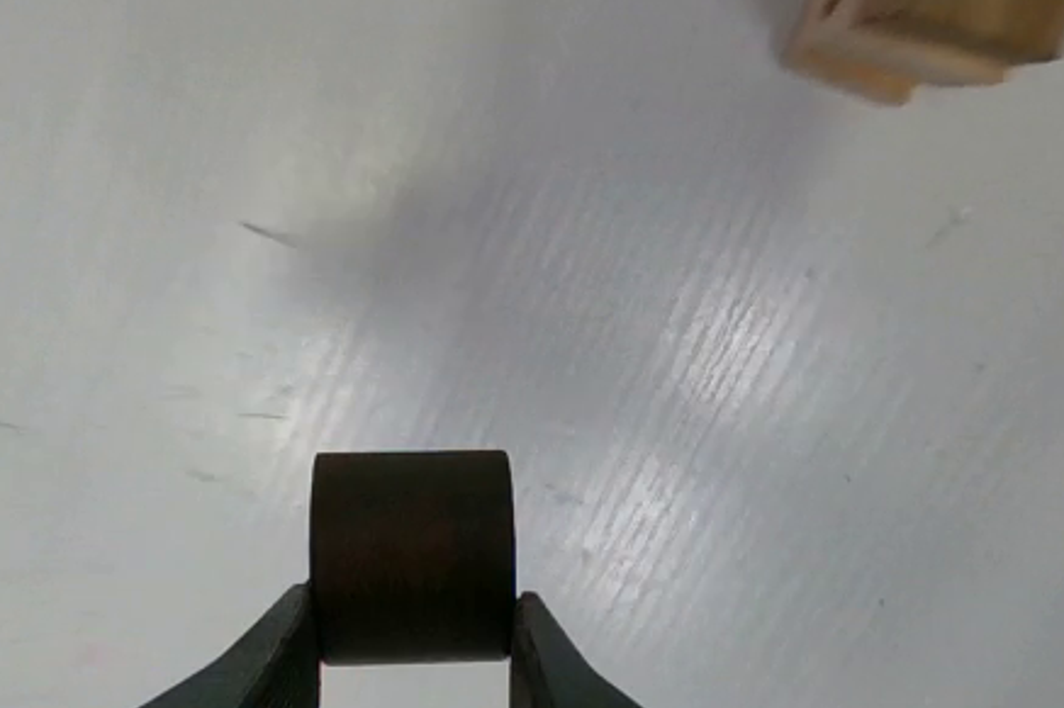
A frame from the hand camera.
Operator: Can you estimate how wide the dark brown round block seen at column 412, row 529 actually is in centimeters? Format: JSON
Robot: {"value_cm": 3.1}
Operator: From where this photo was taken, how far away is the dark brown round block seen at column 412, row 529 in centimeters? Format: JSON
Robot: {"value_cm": 14.5}
